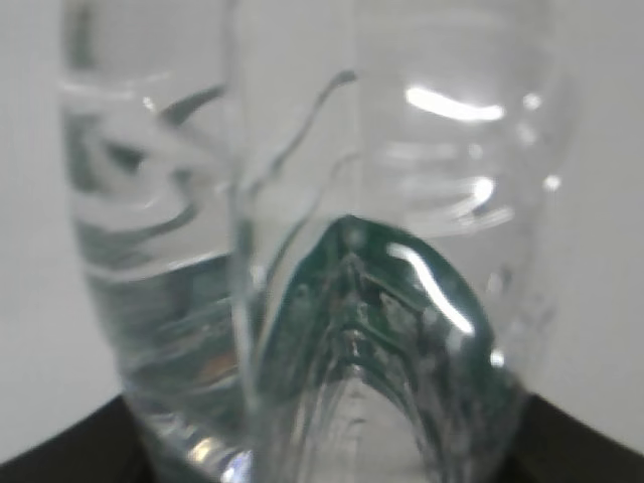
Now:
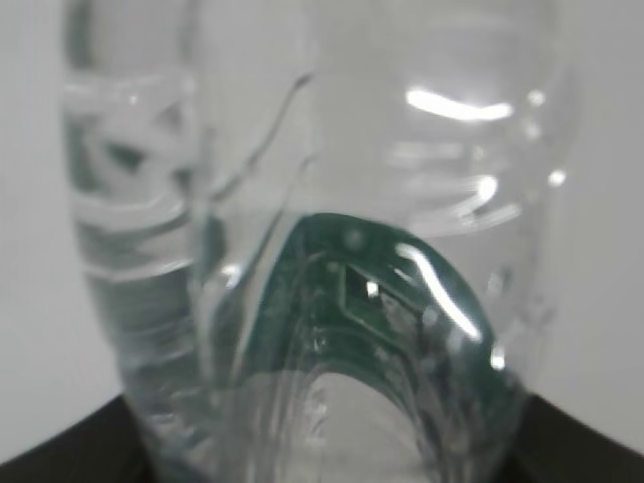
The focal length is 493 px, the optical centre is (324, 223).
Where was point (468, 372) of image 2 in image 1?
on the gripper
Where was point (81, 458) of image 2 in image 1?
on the gripper
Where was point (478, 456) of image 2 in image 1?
on the gripper
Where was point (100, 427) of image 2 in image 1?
on the gripper
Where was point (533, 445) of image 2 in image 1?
on the gripper
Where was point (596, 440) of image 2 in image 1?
on the gripper
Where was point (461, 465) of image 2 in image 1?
on the gripper
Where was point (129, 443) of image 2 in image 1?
on the gripper
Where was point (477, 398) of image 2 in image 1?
on the gripper
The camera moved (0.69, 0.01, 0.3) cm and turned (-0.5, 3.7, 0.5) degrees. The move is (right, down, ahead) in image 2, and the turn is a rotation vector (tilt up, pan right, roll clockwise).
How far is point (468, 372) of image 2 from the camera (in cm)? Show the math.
In image 1: it moves with the camera, so can't triangulate
Estimated depth: about 8.7 cm
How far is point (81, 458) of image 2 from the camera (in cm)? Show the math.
In image 1: it moves with the camera, so can't triangulate
Estimated depth: about 6.3 cm
